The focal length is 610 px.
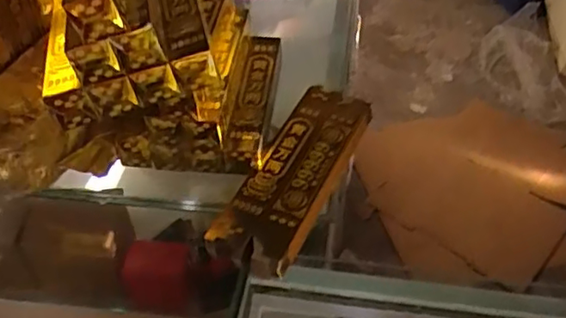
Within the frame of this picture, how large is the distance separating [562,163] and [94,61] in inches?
68.28

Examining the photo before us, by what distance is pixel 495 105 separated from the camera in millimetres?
2081

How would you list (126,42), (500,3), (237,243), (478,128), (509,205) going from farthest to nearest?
(500,3)
(478,128)
(509,205)
(237,243)
(126,42)

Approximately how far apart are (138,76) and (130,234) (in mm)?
308

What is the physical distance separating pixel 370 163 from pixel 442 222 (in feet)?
0.947

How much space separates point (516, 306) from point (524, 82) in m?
1.870

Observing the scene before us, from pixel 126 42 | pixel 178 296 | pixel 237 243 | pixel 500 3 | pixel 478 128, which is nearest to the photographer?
pixel 126 42

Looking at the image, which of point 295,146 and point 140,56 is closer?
point 140,56

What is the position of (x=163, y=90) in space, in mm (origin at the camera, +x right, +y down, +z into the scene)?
(-120, -68, 612)

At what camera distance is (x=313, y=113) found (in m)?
0.766

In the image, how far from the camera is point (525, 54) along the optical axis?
2.234 meters

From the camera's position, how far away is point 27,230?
0.811 metres

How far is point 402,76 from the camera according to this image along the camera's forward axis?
2312 millimetres

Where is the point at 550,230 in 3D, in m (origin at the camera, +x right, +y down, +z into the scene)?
(0.769, 0.206, 1.720)

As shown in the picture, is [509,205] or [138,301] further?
[509,205]

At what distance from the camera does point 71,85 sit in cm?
60.3

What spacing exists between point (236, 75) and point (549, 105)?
1545 mm

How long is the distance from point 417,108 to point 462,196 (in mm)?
426

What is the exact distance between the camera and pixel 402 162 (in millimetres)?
1910

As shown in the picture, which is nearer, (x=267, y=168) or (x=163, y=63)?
(x=163, y=63)

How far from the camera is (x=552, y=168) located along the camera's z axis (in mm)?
1928

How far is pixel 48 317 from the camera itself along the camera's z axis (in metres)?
0.939

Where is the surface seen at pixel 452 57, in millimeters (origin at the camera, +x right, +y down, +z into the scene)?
(639, -385, 2284)
